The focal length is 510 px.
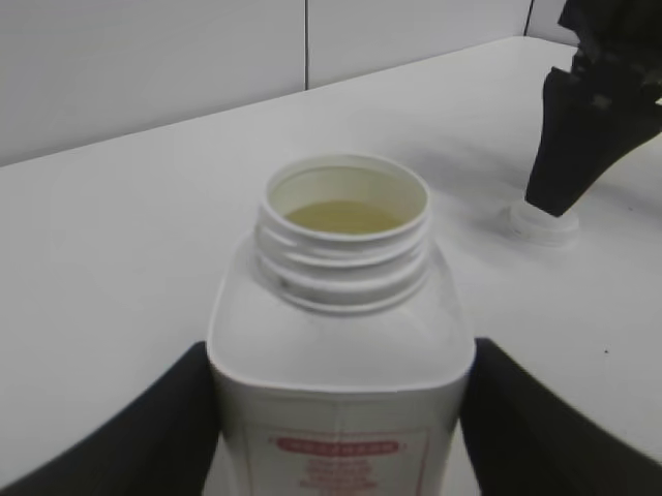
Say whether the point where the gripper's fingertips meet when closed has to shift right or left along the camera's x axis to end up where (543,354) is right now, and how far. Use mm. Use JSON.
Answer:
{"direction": "right", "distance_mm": 91}

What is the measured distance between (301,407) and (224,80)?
0.427m

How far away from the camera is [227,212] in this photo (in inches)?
12.42

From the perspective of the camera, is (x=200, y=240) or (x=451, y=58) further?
(x=451, y=58)

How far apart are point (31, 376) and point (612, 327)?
0.255 metres

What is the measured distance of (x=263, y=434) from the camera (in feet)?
0.357

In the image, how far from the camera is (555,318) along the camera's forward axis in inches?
9.71

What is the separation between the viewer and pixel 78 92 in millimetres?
396

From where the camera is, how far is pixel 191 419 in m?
0.098

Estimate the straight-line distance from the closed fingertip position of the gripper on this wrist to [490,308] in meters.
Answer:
0.153

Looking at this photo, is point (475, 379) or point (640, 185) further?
point (640, 185)

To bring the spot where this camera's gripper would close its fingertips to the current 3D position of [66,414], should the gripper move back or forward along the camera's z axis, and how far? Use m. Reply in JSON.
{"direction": "forward", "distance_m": 0.069}

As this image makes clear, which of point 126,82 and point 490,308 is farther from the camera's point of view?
point 126,82

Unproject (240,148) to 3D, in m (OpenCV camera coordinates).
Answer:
(-0.071, -0.065, 0.400)

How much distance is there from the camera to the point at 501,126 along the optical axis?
461 millimetres

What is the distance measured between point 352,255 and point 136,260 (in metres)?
0.206

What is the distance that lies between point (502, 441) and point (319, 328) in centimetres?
4.0

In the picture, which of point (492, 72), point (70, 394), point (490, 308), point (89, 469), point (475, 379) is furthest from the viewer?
point (492, 72)

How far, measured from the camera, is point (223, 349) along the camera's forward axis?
10.3 cm

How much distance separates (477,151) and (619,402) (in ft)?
0.808

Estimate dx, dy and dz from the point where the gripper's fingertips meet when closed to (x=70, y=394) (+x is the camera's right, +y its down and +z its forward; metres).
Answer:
(-0.102, 0.027, 0.076)

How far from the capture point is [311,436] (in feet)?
0.350

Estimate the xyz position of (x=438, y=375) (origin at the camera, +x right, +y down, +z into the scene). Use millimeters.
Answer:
(21, 28, 101)

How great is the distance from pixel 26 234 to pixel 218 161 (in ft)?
0.446

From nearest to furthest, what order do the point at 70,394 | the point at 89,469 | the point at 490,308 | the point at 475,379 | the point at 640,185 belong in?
the point at 89,469
the point at 475,379
the point at 70,394
the point at 490,308
the point at 640,185

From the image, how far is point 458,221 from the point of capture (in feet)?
1.052

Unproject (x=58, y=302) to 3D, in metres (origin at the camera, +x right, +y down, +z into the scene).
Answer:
(-0.127, 0.033, 0.240)
